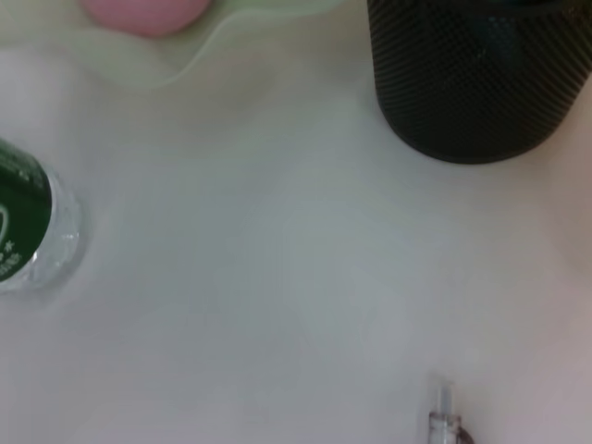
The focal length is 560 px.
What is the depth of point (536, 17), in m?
0.136
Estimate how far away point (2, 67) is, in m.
0.284
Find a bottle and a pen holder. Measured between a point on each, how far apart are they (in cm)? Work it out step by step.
Bottle: pixel (40, 210), depth ≈ 21.0 cm
Pen holder: pixel (479, 78), depth ≈ 16.8 cm
Difference across the image ≈ 15.5 cm
Depth difference = 21.0 - 16.8 = 4.2 cm
Straight-line distance = sqrt(difference across the image^2 + depth difference^2) = sqrt(15.5^2 + 4.2^2) = 16.1 cm
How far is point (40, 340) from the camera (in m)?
0.237
